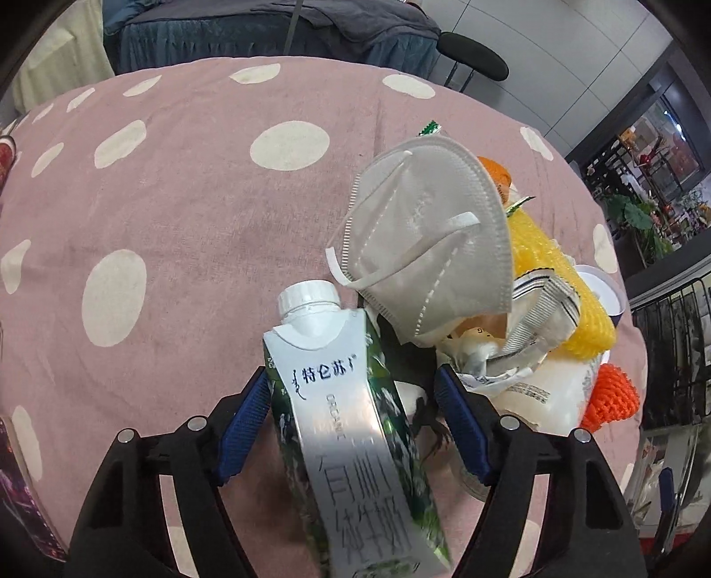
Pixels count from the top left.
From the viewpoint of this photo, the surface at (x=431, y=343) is 0.116 m away.
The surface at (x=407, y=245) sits 0.097 m from the camera.
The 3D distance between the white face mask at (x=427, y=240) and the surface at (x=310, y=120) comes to 0.205 m.
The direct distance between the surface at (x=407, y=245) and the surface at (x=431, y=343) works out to 0.046 m.
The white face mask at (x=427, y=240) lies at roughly 0.087 m from the camera.
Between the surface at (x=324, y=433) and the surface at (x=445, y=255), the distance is 0.070 m.
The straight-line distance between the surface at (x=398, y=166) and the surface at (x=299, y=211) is 0.098 m.
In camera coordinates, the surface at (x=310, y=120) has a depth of 0.213 m.
